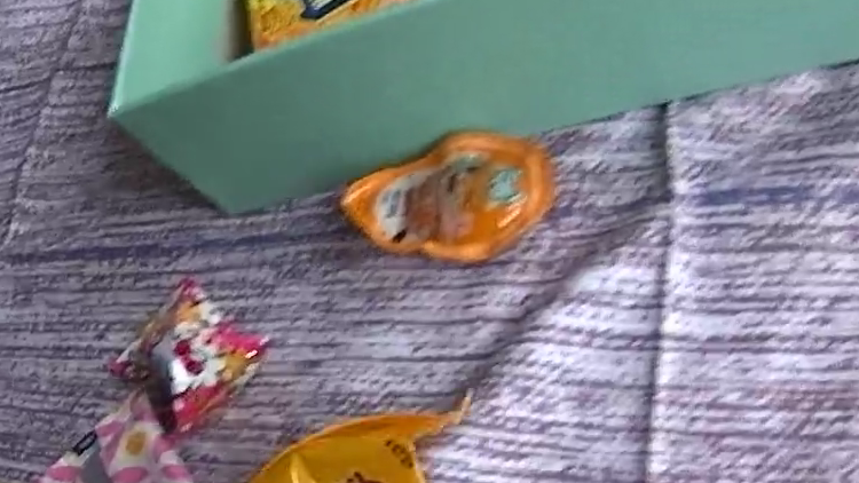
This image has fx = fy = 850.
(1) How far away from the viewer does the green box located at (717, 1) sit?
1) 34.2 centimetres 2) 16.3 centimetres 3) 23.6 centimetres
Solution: 2
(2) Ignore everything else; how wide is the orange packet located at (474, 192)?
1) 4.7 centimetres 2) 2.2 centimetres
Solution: 1
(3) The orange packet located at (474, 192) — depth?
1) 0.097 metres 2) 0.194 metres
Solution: 2
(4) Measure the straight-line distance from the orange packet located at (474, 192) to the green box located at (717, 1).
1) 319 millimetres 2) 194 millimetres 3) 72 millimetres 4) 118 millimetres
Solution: 3
